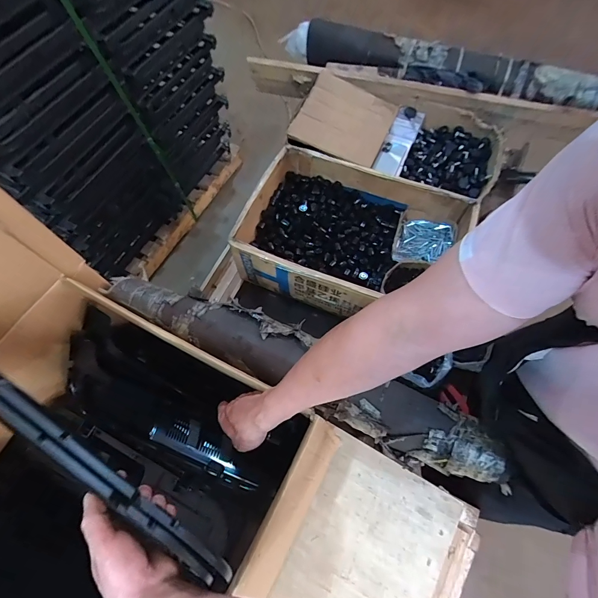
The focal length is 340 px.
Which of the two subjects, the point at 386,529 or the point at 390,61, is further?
the point at 390,61

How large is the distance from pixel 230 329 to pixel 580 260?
21.91 inches

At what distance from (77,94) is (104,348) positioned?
910mm

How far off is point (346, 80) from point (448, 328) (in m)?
1.004

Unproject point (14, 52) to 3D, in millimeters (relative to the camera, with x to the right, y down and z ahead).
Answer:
(-753, -651, 894)

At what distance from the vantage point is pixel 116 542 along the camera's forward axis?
1.229 ft

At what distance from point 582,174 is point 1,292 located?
0.759 meters

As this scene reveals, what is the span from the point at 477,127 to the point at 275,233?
655 mm

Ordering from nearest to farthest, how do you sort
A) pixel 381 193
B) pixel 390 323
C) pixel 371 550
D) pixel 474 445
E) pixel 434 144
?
1. pixel 390 323
2. pixel 474 445
3. pixel 371 550
4. pixel 381 193
5. pixel 434 144

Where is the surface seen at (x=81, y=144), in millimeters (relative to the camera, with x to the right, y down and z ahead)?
(-756, -538, 1176)

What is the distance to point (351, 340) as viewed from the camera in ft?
1.250

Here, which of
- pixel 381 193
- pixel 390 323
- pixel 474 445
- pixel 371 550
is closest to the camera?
pixel 390 323

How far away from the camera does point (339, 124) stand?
3.332 ft

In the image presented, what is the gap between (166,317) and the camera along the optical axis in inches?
27.35

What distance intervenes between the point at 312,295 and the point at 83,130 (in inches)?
40.08

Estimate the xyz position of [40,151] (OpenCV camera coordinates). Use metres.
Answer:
(-0.809, -0.462, 1.059)

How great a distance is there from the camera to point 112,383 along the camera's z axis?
2.213ft

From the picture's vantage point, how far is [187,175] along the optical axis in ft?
6.431

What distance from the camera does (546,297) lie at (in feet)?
0.916

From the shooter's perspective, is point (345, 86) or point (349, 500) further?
point (345, 86)

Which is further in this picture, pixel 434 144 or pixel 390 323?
pixel 434 144

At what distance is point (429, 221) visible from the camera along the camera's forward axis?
3.002 ft

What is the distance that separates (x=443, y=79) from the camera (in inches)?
38.83
